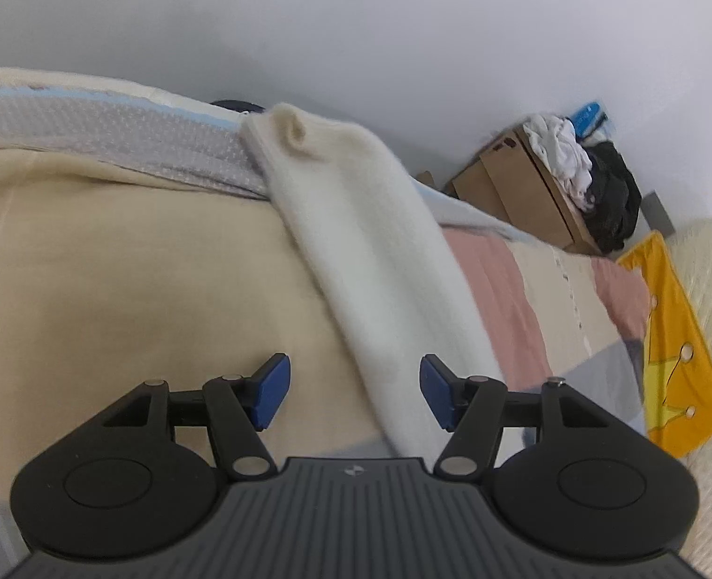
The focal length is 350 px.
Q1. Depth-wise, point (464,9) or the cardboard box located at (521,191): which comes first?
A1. point (464,9)

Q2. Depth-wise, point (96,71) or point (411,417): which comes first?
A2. point (411,417)

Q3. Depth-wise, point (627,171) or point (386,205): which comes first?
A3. point (386,205)

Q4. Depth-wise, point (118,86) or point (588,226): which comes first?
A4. point (118,86)

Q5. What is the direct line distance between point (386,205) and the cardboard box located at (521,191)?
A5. 0.847 meters

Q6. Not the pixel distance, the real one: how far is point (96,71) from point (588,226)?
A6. 1.337 meters

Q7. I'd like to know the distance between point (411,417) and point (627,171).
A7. 1.174 meters

